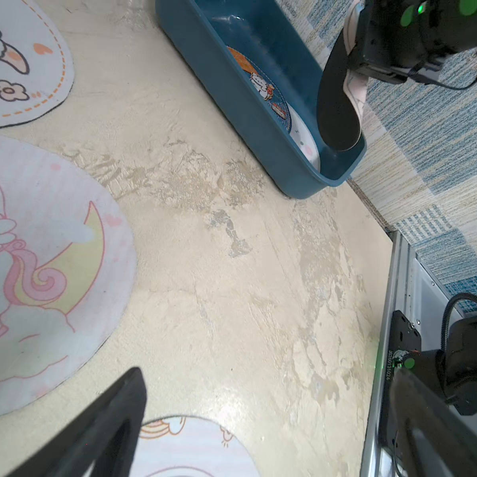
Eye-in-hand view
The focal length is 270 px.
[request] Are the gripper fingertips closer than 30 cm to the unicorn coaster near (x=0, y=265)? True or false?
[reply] True.
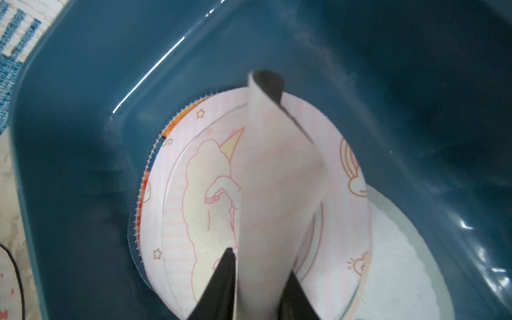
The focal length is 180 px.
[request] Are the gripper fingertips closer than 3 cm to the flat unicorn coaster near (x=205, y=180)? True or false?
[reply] False.
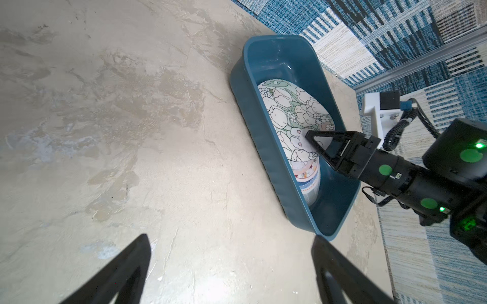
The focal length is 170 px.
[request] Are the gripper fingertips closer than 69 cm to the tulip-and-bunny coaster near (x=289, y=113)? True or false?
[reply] True.
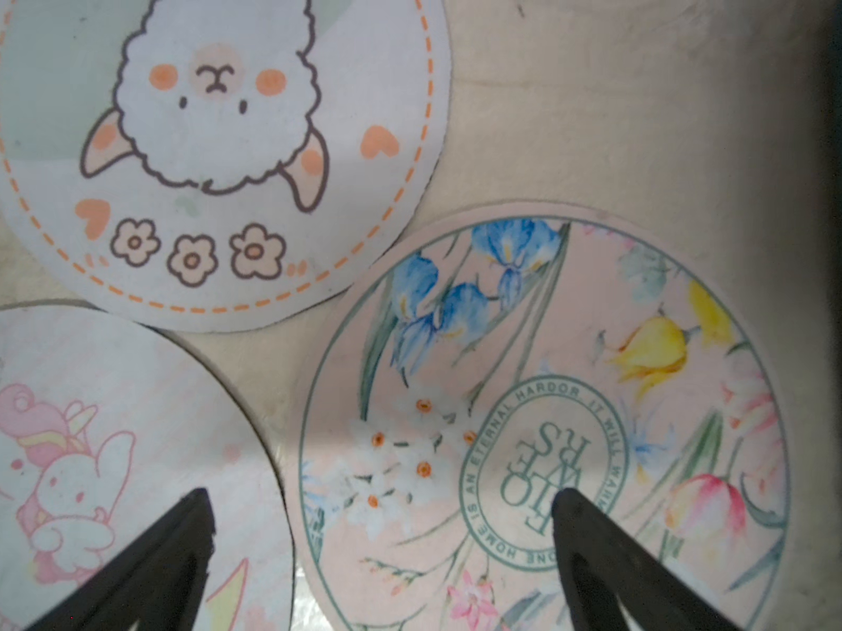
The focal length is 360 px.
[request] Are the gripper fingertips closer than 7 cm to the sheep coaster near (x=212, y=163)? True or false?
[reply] False.
